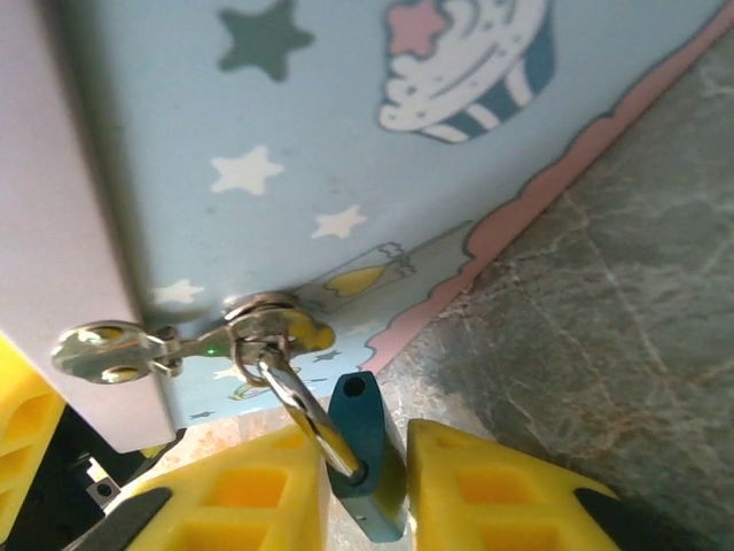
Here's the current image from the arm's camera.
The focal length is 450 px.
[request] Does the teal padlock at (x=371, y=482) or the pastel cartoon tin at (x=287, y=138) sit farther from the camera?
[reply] The teal padlock.
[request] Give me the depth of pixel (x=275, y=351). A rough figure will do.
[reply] ~7 centimeters.
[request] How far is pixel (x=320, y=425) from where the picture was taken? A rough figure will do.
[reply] ~7 centimeters.
